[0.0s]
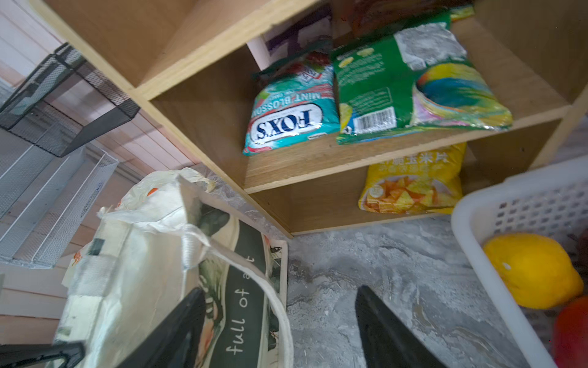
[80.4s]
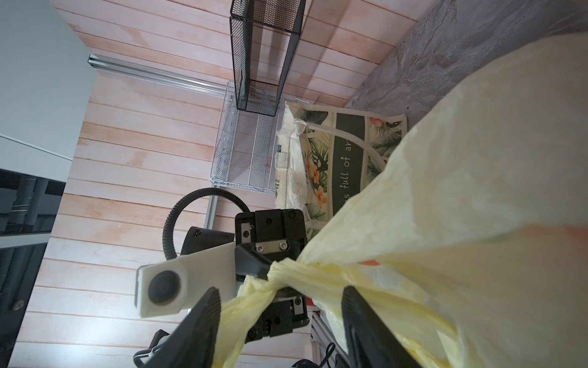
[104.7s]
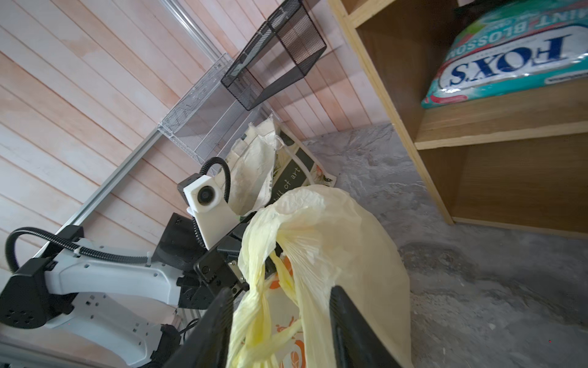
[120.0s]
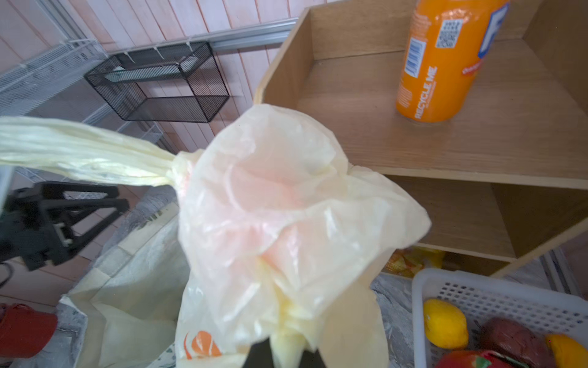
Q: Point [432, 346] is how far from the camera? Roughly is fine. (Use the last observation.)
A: around 0.35m
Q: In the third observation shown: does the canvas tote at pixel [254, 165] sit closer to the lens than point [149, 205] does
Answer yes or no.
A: yes
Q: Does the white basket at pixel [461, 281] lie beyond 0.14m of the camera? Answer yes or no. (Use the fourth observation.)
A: yes
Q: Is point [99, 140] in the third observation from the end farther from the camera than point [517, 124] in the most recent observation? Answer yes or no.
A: yes
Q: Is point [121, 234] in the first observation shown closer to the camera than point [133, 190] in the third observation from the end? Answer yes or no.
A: yes
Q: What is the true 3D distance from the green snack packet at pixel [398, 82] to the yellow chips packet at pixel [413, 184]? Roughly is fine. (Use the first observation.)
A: around 0.16m
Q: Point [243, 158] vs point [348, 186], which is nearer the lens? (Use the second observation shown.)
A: point [348, 186]
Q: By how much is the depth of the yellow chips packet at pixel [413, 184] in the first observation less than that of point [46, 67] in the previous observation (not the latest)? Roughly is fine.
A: 0.29m
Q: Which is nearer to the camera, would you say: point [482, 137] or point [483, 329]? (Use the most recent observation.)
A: point [482, 137]
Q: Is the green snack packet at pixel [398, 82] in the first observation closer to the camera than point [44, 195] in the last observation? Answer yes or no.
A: yes
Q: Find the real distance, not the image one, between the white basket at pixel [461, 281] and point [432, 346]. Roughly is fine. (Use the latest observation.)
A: around 0.12m
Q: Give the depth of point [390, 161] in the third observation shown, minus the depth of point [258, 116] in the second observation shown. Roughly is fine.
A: -0.23m
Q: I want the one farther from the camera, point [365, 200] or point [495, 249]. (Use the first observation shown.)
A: point [365, 200]
